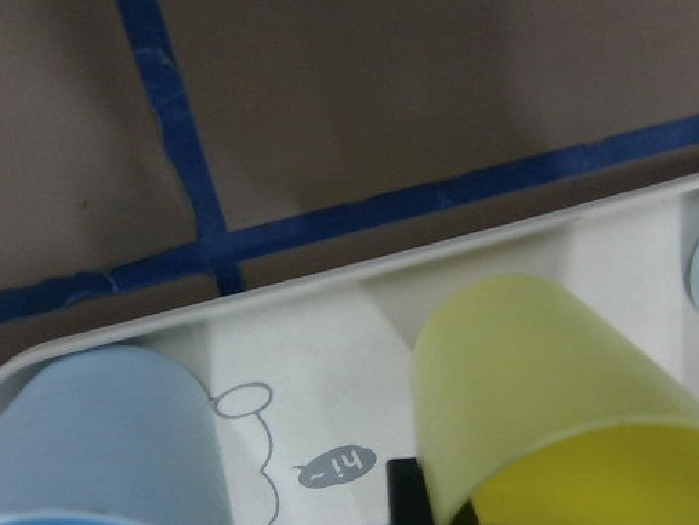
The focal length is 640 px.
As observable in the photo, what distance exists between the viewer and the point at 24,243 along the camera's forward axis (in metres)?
0.183

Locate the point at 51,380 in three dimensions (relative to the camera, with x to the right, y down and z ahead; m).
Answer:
(-0.079, 0.031, 0.173)

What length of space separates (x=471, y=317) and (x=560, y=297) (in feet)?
0.082

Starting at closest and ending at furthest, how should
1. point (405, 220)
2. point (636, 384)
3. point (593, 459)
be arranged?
point (636, 384) → point (593, 459) → point (405, 220)

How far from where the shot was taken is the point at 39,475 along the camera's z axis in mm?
128

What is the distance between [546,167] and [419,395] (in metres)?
0.086

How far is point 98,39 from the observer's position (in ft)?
0.549

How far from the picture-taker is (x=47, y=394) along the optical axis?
6.46 inches

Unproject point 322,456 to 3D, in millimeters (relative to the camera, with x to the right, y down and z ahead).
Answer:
(-9, 68, 226)

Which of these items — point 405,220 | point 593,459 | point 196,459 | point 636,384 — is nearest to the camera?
point 636,384

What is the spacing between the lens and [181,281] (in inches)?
7.70

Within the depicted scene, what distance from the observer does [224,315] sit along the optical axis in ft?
0.652

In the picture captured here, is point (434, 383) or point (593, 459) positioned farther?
point (593, 459)

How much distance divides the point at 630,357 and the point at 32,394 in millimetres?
147

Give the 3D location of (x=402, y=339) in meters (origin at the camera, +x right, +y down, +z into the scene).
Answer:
(0.018, 0.026, 0.214)

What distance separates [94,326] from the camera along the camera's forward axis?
7.73 inches

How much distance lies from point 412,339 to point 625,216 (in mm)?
81

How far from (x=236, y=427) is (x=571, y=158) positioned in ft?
0.461

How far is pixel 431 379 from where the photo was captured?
6.35 inches

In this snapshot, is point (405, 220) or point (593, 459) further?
point (405, 220)

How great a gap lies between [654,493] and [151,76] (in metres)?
0.172

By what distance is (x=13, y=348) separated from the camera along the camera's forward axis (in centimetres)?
19.4

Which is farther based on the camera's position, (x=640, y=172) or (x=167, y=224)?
(x=640, y=172)
